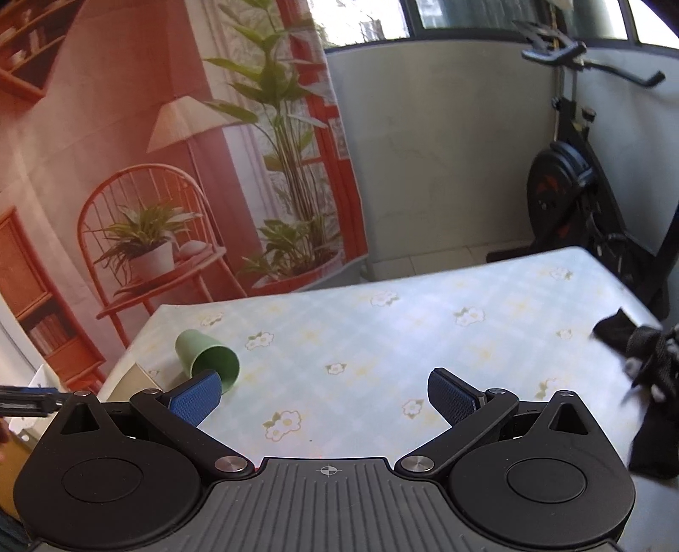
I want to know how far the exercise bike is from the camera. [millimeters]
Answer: 697
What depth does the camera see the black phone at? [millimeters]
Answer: no black phone in view
